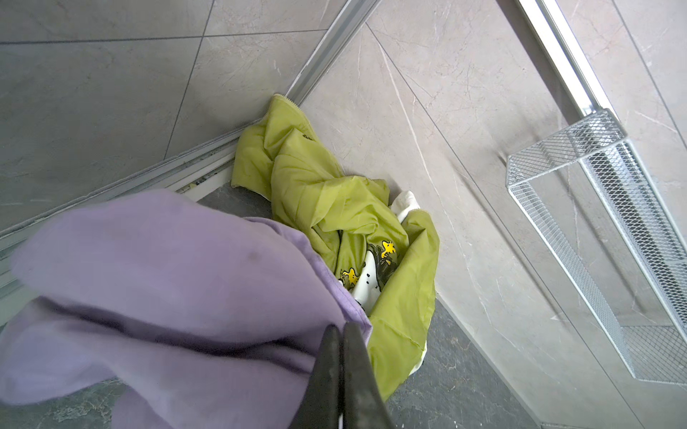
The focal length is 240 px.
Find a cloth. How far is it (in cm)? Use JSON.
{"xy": [332, 204], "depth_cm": 34.2}
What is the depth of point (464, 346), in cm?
63.0
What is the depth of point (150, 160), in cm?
34.7
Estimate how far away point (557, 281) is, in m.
0.521
